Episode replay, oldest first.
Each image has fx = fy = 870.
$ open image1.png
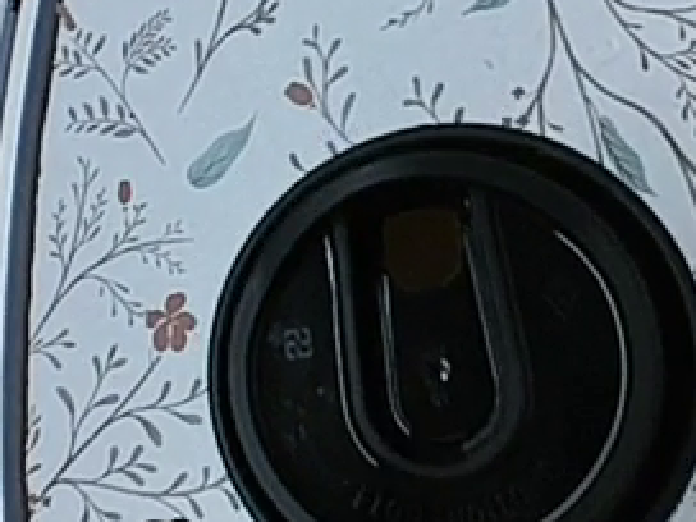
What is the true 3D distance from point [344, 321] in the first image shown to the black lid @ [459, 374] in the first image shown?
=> I get 0.8 inches.
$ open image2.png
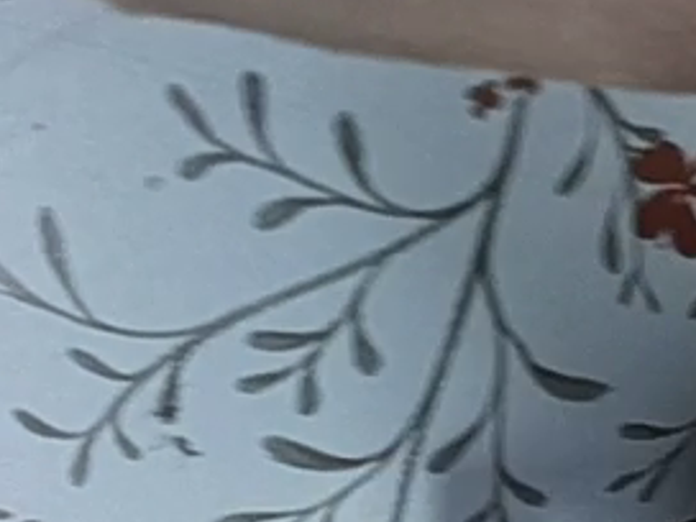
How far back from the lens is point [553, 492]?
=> About 4.5 inches.
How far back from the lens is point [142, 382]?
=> Somewhere near 4.2 inches.
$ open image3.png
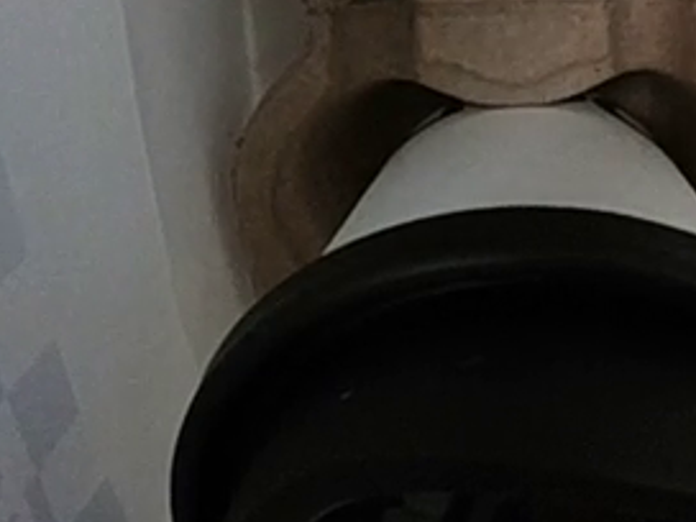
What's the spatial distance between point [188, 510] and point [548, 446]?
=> Roughly 1.9 inches in a straight line.
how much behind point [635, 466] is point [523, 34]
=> 3.3 inches, approximately.
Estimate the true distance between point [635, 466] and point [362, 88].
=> Estimated: 4.6 inches.
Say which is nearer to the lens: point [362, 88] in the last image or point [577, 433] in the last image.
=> point [577, 433] in the last image
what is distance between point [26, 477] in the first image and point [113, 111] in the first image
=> Estimated: 5.2 inches.
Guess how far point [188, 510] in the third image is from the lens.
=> 4.1 inches or so.
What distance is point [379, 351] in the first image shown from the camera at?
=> Maybe 5.5 inches.
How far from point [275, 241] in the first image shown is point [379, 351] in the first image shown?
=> Close to 1.0 inches.
